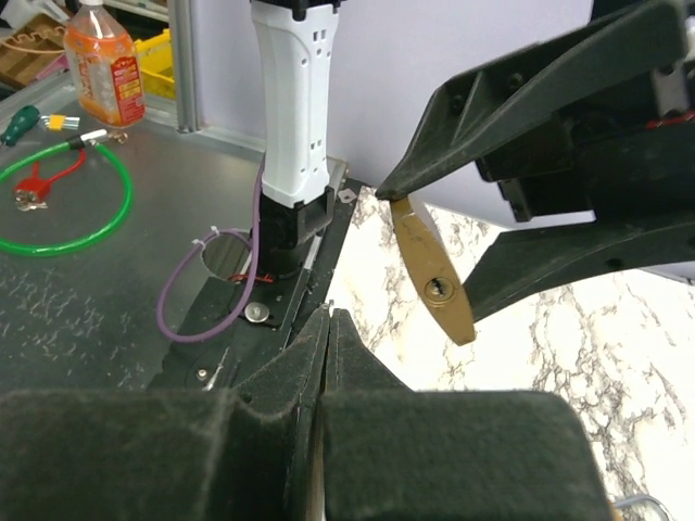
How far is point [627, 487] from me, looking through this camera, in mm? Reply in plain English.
Somewhere near 485 mm.

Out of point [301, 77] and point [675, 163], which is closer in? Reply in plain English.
Point [675, 163] is the nearer one.

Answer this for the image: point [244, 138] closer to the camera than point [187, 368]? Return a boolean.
False

